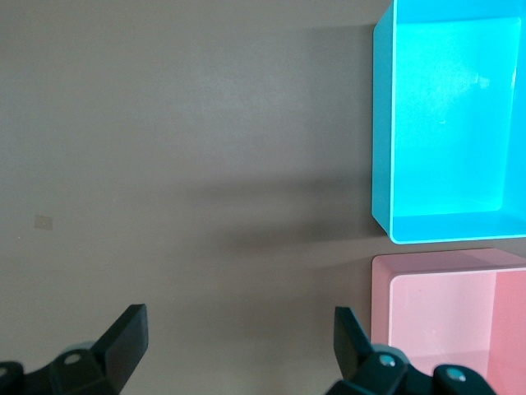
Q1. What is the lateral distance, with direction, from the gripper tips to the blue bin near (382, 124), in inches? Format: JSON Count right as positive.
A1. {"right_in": 7.2}

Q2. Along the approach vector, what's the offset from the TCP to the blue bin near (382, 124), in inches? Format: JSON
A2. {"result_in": 12.1}

